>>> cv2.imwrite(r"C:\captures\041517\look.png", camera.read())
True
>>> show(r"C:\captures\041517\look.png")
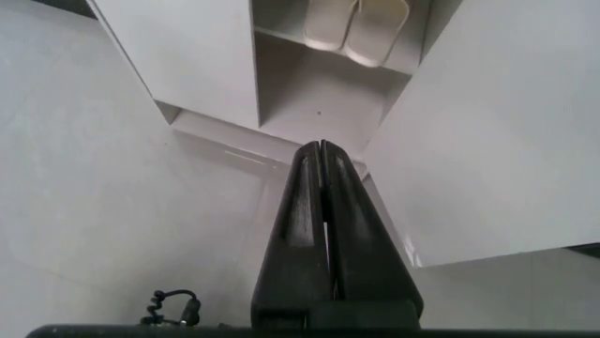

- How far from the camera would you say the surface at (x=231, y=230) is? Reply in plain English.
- Maybe 0.75 m.
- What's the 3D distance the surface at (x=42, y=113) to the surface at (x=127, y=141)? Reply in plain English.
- Around 0.27 m, point to point.
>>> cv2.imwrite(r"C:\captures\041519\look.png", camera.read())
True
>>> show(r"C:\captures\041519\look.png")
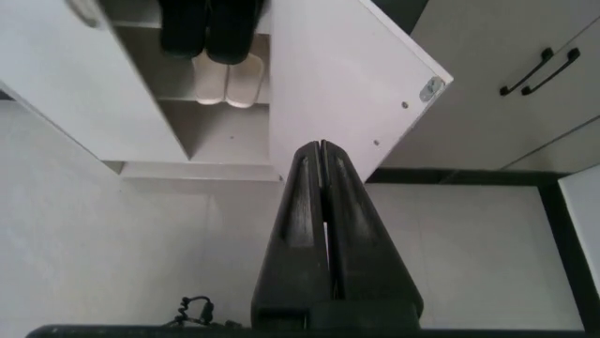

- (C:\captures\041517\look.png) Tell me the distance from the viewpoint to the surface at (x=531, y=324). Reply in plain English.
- Estimated at 0.69 m.
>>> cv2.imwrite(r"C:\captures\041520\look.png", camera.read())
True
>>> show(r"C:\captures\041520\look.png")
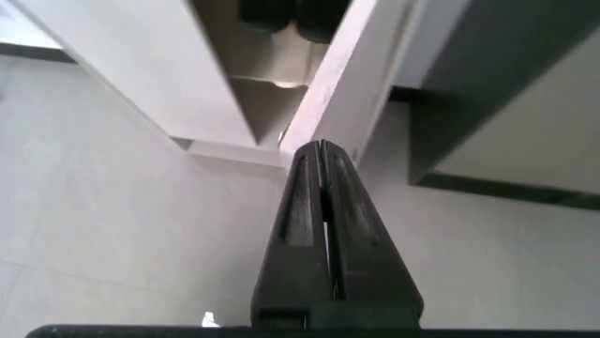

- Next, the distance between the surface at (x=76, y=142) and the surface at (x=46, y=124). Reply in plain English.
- That's roughly 0.14 m.
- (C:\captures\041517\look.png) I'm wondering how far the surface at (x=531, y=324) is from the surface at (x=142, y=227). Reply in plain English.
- They're about 0.94 m apart.
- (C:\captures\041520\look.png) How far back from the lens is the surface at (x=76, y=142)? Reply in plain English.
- I'd say 1.03 m.
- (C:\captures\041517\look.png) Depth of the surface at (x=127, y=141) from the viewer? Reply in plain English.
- About 0.83 m.
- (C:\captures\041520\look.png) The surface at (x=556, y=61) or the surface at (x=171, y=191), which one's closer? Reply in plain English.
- The nearer one is the surface at (x=556, y=61).
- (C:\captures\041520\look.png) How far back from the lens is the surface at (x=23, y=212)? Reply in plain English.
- Its depth is about 0.97 m.
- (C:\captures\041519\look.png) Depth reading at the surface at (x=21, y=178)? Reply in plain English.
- Somewhere near 1.01 m.
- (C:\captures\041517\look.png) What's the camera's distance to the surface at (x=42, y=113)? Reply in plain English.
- It's 0.86 m away.
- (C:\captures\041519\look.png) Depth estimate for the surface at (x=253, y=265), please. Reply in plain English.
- About 0.96 m.
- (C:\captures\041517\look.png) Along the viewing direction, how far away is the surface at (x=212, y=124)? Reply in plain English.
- Somewhere near 0.84 m.
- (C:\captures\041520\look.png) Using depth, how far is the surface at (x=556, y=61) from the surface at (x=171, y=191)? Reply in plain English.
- About 0.93 m, straight-line.
